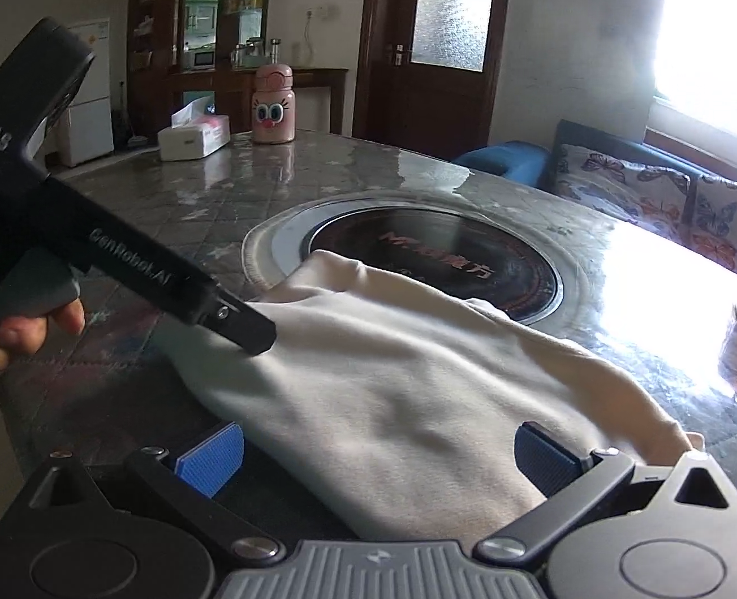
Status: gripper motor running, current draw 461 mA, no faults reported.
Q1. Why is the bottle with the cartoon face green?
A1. The bottle with the cartoon face is pink, not green.

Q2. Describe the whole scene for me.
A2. A beige cloth lies on a shiny, dark patterned table in a home, with a black gripper reaching in from the left and another gripper's jaws at the bottom edge. Further back on the table are a tissue box and a pink bottle with a cartoon face. Behind it are a wooden door with a frosted pane, a white fridge and a blue sofa with butterfly-patterned cushions.

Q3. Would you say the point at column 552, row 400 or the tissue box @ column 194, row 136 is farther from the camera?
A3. The tissue box @ column 194, row 136.

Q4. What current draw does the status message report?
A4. 461 mA

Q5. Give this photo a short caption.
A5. Grippers over cloth on a table

